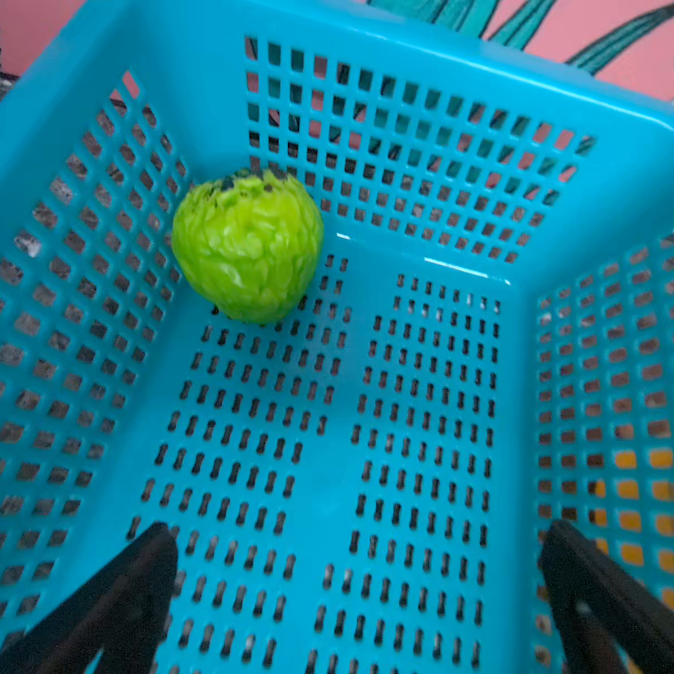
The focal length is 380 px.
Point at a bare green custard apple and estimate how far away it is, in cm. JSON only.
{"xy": [247, 235], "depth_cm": 15.5}
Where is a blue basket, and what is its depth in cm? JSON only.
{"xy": [528, 333], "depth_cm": 22.3}
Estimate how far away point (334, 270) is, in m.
0.228
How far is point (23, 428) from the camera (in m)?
0.134
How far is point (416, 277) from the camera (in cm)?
23.4
